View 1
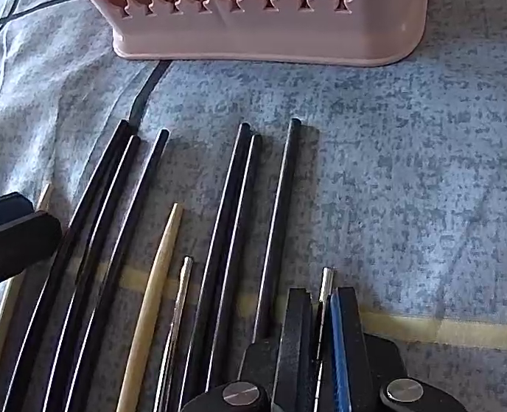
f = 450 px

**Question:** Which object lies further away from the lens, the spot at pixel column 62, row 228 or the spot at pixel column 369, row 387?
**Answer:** spot at pixel column 62, row 228

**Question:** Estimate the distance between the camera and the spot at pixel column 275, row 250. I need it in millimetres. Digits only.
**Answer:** 138

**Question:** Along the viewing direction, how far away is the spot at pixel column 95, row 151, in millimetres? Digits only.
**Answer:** 183

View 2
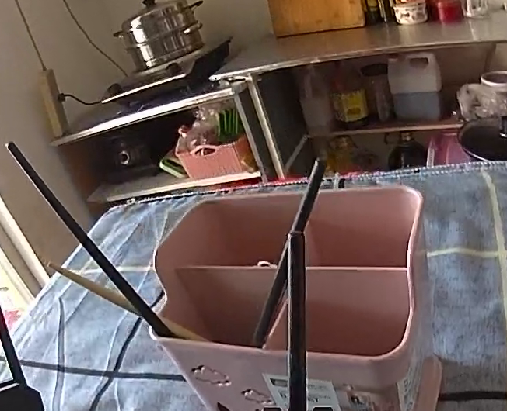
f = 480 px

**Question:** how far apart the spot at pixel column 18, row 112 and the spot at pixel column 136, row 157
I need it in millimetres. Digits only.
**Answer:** 450

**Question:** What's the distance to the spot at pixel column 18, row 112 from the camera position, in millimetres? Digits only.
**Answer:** 1442

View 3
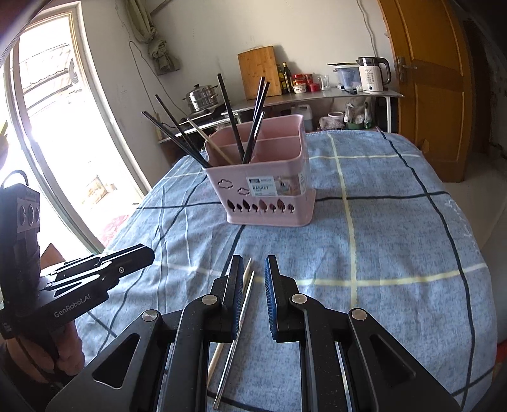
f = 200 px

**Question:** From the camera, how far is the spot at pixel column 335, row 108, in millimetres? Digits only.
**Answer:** 1348

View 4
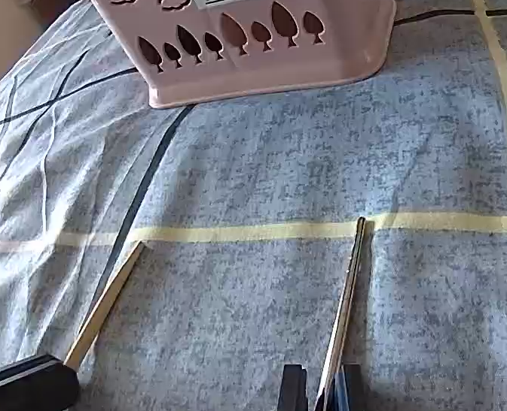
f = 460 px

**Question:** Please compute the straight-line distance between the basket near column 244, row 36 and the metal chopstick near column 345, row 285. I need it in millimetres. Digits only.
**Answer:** 147

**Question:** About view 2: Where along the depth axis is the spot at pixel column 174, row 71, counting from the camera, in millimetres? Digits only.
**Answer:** 1340

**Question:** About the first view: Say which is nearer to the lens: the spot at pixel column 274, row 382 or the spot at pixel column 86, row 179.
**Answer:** spot at pixel column 274, row 382

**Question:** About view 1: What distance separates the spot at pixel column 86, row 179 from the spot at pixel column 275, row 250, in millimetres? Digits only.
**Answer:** 90

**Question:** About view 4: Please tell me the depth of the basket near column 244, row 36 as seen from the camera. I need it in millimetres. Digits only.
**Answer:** 231

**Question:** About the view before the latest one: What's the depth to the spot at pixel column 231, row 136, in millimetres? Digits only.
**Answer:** 323

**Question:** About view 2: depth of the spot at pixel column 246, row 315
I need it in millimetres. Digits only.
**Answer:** 279

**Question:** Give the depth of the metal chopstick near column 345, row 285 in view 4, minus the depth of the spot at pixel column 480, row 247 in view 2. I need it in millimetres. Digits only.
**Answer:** -252

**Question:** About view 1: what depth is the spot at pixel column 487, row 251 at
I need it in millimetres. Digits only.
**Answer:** 116

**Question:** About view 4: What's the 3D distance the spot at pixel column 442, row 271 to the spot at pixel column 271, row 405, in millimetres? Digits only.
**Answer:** 67

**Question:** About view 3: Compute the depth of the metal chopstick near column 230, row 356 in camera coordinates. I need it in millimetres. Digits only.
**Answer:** 170

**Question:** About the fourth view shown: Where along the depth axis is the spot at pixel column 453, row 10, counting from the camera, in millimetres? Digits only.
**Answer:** 236

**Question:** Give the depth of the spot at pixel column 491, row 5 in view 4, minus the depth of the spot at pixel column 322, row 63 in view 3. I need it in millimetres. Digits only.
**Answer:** -891

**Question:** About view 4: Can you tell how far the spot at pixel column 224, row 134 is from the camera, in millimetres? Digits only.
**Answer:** 227

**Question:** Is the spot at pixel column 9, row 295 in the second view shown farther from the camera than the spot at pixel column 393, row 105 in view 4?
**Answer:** yep

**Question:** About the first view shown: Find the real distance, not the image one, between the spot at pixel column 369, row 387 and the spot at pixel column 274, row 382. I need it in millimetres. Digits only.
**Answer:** 17

